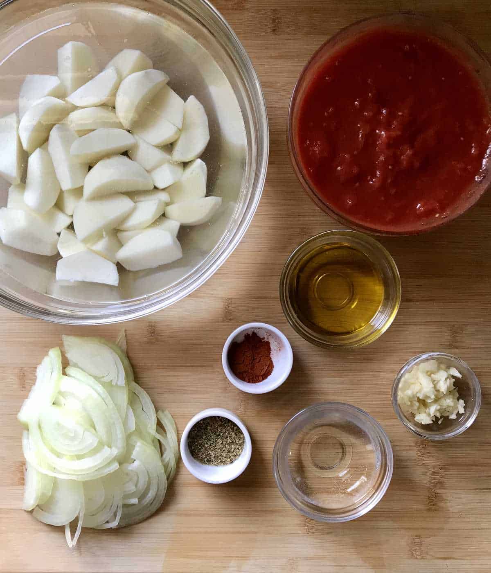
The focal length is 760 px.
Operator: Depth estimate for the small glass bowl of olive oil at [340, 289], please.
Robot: 62.0 cm
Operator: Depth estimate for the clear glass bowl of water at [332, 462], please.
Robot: 63.1 cm
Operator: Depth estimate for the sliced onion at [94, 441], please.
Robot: 59.1 cm
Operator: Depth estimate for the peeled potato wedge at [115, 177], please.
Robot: 54.0 cm
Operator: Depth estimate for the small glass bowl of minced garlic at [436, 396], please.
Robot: 59.2 cm
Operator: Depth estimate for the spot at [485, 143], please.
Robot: 55.5 cm
